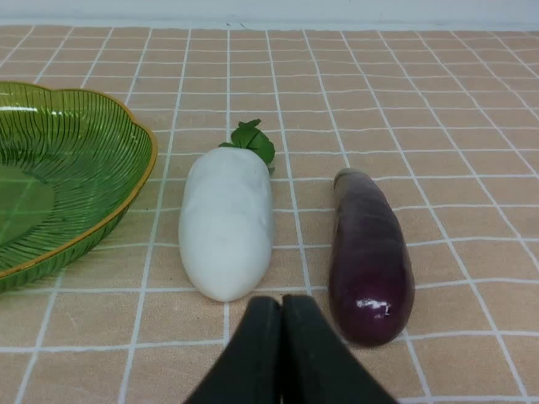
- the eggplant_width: 4.1cm
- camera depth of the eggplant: 28.1cm
